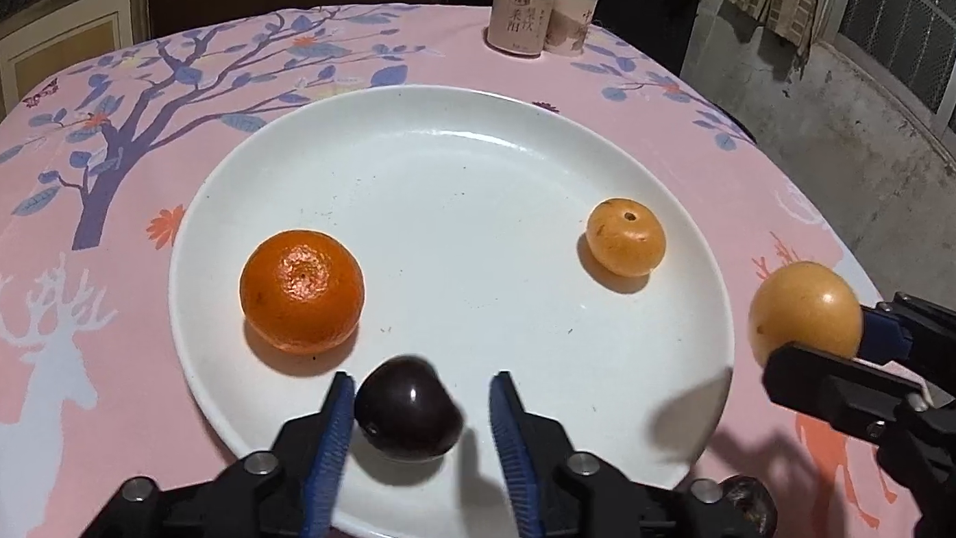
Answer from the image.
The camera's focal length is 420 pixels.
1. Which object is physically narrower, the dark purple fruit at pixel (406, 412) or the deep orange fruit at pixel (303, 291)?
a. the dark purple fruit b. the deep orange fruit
a
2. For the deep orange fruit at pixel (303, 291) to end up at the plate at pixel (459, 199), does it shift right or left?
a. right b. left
a
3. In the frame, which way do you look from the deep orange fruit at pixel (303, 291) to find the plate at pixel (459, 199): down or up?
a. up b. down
a
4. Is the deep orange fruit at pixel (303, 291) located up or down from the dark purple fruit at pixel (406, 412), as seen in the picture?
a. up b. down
a
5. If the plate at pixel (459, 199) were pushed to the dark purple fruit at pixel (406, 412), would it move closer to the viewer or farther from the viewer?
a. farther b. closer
b
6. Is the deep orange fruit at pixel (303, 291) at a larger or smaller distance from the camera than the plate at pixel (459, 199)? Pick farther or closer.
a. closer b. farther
a
